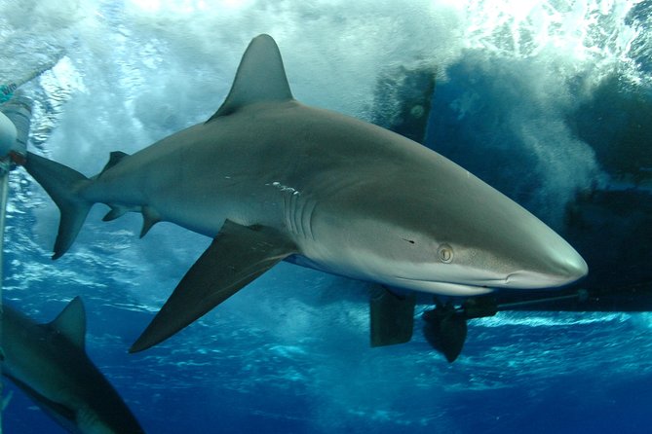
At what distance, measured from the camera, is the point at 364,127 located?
2678mm

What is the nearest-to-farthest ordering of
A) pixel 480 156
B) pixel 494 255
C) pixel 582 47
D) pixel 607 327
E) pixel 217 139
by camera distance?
pixel 494 255 < pixel 217 139 < pixel 582 47 < pixel 480 156 < pixel 607 327

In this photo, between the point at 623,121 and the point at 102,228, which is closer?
the point at 623,121

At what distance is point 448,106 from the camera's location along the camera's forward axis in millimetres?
6844

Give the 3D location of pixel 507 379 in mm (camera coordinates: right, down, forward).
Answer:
(11555, 10406, 29625)

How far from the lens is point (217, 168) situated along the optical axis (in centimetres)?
299

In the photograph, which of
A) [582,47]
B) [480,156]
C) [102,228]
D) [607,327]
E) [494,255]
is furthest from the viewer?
[607,327]

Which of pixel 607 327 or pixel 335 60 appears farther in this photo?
pixel 607 327

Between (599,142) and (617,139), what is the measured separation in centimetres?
22

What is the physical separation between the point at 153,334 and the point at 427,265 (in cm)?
116

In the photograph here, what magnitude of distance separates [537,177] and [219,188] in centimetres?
661

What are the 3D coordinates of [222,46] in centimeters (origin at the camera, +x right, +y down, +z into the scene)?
(-145, -240, 652)

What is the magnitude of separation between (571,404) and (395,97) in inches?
1721

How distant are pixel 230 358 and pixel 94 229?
15846 mm

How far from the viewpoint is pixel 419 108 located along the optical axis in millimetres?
6863

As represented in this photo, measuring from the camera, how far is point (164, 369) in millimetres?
29094

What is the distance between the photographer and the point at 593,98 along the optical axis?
6.54m

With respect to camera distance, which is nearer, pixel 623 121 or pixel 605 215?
pixel 623 121

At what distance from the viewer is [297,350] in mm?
23516

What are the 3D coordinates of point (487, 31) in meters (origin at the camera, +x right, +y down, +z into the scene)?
(2.13, -2.44, 6.11)

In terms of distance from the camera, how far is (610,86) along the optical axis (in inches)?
253

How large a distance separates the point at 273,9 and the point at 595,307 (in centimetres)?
1179

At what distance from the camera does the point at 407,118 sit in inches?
277
